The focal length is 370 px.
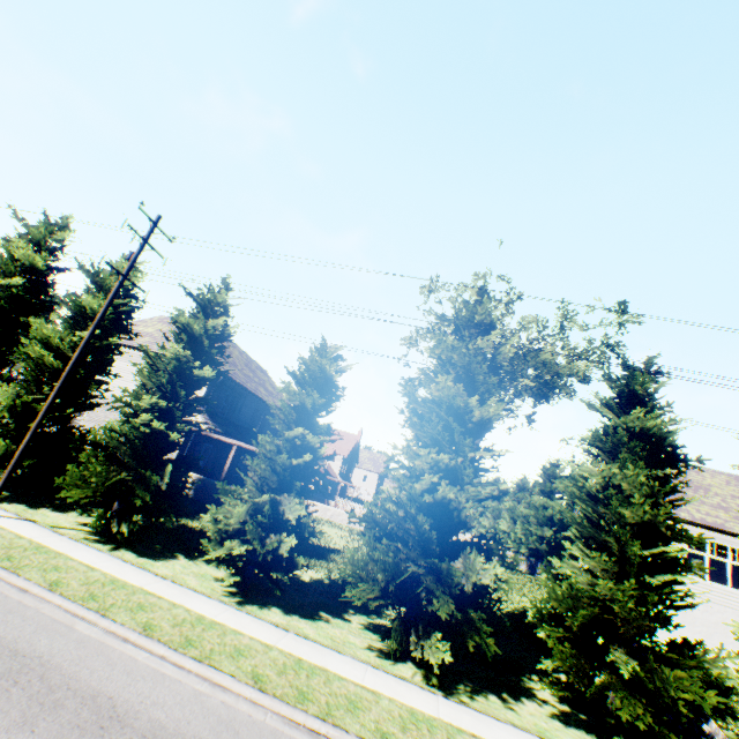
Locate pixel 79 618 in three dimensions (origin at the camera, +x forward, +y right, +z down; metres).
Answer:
(7.72, -6.07, 5.20)

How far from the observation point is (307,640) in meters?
9.75

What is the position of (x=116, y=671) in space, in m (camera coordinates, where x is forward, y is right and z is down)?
(6.45, -4.43, 5.27)

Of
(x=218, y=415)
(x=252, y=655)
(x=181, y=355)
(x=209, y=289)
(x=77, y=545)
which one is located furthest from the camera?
(x=218, y=415)

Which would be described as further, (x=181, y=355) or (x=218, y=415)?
(x=218, y=415)

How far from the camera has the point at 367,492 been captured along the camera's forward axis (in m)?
73.2

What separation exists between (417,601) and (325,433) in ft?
18.9

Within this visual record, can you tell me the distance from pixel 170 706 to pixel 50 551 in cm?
705

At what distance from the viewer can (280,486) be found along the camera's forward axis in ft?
40.5

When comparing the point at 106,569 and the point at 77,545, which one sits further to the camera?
the point at 77,545

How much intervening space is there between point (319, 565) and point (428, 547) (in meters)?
7.51

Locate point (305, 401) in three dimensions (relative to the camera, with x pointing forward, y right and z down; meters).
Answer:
(13.35, -2.32, 1.15)

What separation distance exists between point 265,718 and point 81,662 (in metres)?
3.34

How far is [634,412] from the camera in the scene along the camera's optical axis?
474 inches

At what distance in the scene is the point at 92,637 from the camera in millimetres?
7199

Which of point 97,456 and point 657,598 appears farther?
point 97,456

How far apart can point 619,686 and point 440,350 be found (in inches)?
393

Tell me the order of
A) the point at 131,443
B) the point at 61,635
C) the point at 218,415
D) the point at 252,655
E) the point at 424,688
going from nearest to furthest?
the point at 61,635 < the point at 252,655 < the point at 424,688 < the point at 131,443 < the point at 218,415

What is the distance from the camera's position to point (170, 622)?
27.7ft

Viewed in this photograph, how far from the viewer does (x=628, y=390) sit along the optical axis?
39.0 feet

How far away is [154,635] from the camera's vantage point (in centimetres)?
771

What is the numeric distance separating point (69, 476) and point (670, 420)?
20019mm

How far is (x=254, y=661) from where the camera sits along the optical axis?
7934mm
